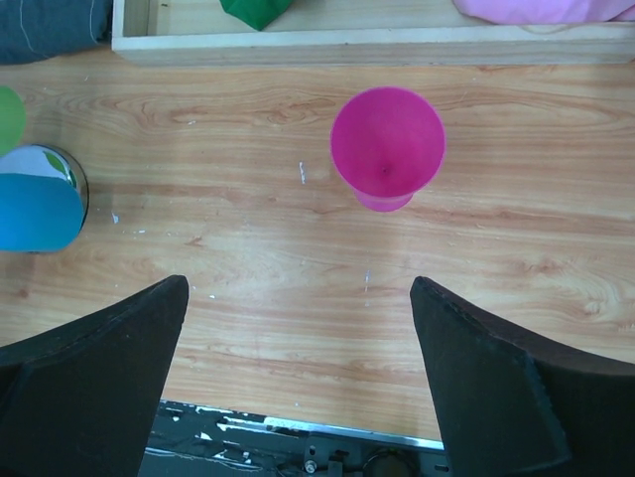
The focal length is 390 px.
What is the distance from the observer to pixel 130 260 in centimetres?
49.6

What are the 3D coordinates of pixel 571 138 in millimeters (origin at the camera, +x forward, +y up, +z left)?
(411, 105, -276)

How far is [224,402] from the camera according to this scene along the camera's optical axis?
0.473 metres

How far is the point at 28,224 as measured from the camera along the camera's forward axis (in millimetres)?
368

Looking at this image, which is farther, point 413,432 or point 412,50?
point 413,432

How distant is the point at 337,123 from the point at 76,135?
0.404 meters

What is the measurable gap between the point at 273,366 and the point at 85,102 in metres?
0.422

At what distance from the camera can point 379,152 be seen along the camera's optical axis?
1.209ft

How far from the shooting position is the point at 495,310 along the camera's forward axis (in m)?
0.422

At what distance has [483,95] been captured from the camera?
1.399 ft

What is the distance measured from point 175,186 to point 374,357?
32.1 centimetres

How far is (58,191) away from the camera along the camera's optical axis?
40.0 cm

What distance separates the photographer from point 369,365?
44.5cm

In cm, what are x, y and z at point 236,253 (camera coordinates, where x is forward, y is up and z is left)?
(47.2, -2.2, 9.5)

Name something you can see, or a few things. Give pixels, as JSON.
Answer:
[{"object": "pink glass", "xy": [387, 146]}]

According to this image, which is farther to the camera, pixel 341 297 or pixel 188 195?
pixel 188 195

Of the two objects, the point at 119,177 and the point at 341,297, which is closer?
the point at 341,297

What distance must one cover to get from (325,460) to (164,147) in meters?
0.428
